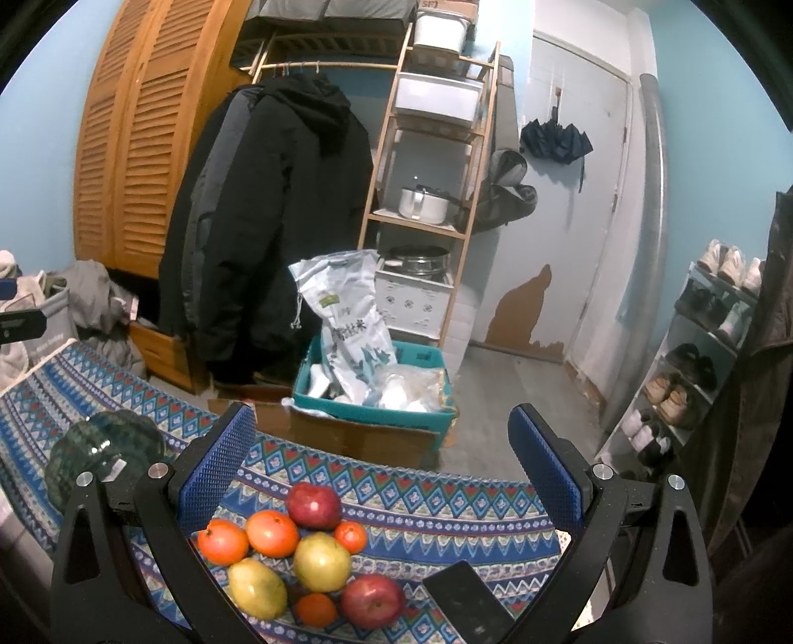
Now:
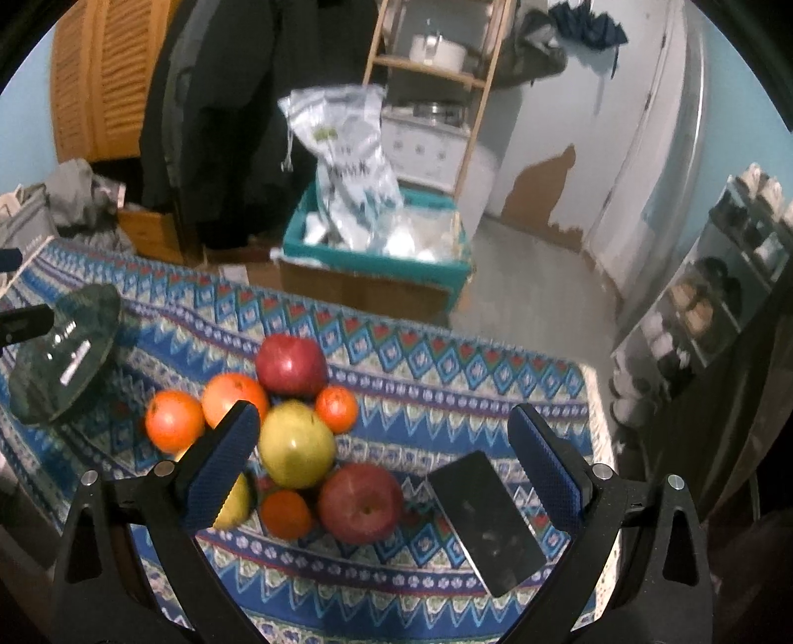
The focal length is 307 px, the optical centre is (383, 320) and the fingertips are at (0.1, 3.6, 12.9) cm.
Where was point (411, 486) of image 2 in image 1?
[410, 589]
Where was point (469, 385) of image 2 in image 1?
[453, 514]
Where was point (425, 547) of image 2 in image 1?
[424, 630]
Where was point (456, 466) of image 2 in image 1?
[445, 573]
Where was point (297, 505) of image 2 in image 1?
[324, 602]
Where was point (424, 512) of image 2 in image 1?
[421, 607]
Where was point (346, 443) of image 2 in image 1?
[358, 561]
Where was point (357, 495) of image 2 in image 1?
[371, 594]
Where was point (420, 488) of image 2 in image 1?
[417, 590]
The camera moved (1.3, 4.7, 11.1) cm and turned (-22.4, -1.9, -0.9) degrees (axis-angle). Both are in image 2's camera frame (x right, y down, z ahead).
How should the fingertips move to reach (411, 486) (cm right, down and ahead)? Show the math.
In image 1: (410, 589)
Lens distortion: too large to triangulate
Depth by eye ≈ 27.0 cm
Right of the camera ≈ 2.7 cm
Down from the camera ≈ 16.4 cm
From the fingertips = (right, down, depth) - fingertips = (2.7, 16.4, 27.0) - (0.1, 3.6, 12.9) = (2.6, 12.8, 14.1) cm
If I closed now, would that point be between the fingertips? no
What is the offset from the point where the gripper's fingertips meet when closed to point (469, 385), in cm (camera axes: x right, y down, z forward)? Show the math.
In image 1: (453, 514)
Lens distortion: too large to triangulate
Depth by eye ≈ 34.8 cm
Right of the camera ≈ 10.2 cm
Down from the camera ≈ 7.7 cm
From the fingertips = (right, down, depth) - fingertips = (10.2, 7.7, 34.8) - (0.1, 3.6, 12.9) = (10.1, 4.1, 21.9) cm
If I closed now, would that point be between the fingertips? no
